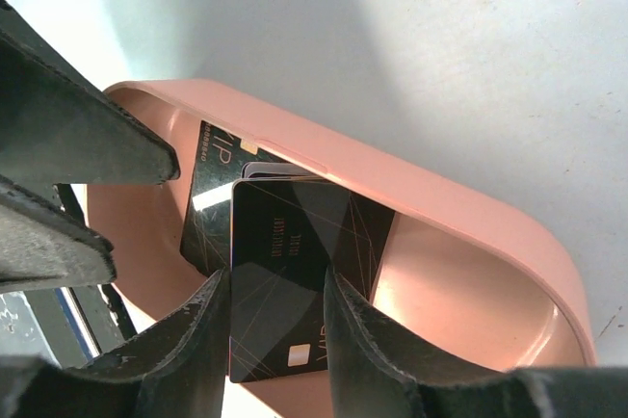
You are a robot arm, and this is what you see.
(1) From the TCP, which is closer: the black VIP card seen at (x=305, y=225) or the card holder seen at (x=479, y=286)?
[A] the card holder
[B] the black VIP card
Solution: B
